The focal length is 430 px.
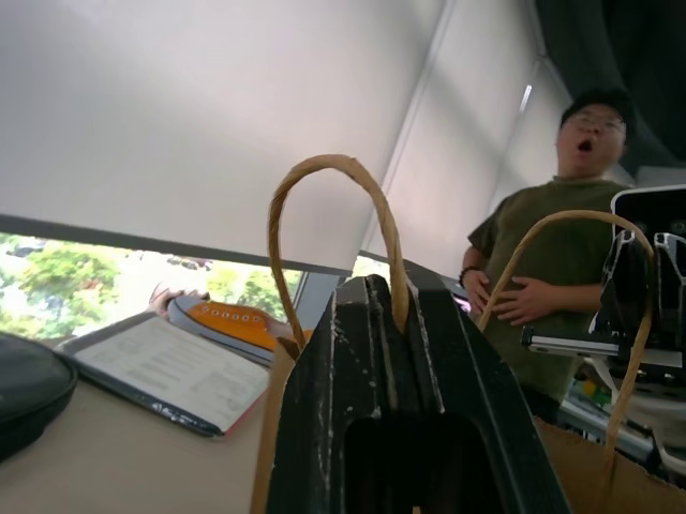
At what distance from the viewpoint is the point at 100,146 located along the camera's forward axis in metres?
0.782

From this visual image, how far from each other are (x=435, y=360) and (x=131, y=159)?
91.6cm

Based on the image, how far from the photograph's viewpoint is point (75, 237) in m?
0.784

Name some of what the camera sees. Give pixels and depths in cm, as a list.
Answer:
- clipboard sheet (172, 368): 54.0 cm

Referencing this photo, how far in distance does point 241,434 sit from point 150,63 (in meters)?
0.714

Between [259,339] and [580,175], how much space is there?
0.910 meters

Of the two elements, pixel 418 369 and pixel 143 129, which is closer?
pixel 418 369

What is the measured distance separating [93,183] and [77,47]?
9.12 inches

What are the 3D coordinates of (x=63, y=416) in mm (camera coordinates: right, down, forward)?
(-283, 159, 424)

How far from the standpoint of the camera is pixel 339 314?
7.2 centimetres

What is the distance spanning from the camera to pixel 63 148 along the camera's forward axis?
73.2 cm

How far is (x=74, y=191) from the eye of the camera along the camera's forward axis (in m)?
0.766

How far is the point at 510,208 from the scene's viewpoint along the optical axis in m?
1.179

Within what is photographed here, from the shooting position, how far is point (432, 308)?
70 millimetres

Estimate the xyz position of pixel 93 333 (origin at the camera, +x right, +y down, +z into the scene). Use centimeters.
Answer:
(-33.2, 10.0, 55.9)

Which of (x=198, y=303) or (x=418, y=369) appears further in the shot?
(x=198, y=303)

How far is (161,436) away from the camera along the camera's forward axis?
443mm

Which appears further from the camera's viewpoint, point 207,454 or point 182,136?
point 182,136
